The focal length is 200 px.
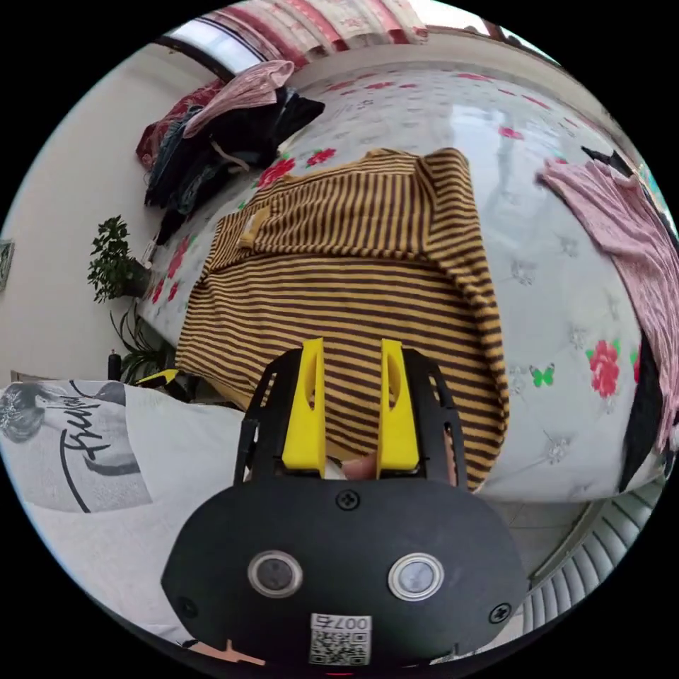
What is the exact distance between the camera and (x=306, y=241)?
1.196 ft

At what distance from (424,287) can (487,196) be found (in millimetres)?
243

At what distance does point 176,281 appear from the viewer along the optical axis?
0.686m

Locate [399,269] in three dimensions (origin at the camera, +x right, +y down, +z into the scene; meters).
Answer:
(0.095, -0.116, 0.280)

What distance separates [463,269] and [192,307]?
0.685 m

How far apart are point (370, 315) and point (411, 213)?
197mm

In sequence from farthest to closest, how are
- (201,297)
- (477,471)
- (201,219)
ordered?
(201,219) → (201,297) → (477,471)

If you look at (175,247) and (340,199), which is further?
(175,247)

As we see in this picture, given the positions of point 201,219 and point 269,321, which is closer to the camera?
point 269,321

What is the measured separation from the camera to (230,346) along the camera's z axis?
399 mm

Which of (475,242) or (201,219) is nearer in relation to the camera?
(475,242)

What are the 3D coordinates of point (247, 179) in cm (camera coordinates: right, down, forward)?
(-38.1, -70.1, 61.0)

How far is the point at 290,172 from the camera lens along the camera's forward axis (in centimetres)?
48.6

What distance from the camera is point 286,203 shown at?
414 mm

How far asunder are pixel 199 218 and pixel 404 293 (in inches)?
42.78

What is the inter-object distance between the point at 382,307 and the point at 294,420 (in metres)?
0.240

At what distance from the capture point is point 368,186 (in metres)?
0.316

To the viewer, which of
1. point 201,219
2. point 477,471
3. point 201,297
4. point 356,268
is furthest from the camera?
point 201,219

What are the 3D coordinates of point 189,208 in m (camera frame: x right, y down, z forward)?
(-0.822, -0.763, 0.758)

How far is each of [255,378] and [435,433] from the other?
33.7 cm

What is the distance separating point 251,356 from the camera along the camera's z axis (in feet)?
1.204

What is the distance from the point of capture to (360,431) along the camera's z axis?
0.258 metres

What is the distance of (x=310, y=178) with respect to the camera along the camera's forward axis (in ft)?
1.345
